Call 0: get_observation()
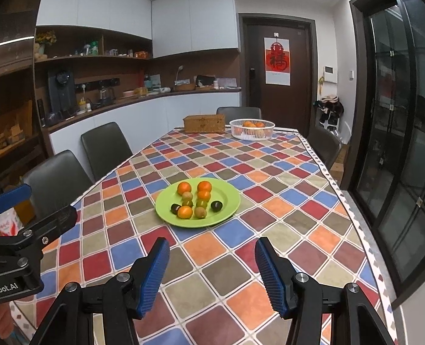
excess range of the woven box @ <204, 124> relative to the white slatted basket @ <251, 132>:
7.1 inches.
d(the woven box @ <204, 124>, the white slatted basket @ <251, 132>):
12.4 inches.
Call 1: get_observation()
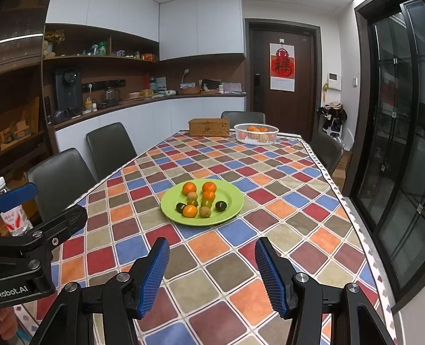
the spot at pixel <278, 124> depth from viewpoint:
94.0 inches.
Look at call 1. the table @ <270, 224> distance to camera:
16.0 inches.
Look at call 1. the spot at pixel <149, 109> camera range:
67.2 inches.
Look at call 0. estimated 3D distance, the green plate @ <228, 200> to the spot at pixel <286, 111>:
87.8 inches.
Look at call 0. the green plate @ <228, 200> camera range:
18.4 inches.
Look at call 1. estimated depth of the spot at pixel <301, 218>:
16.5 inches.
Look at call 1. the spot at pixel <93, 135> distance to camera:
40.3 inches.
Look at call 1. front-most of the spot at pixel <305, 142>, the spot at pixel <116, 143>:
The spot at pixel <305, 142>.
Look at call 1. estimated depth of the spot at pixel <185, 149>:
36.2 inches.
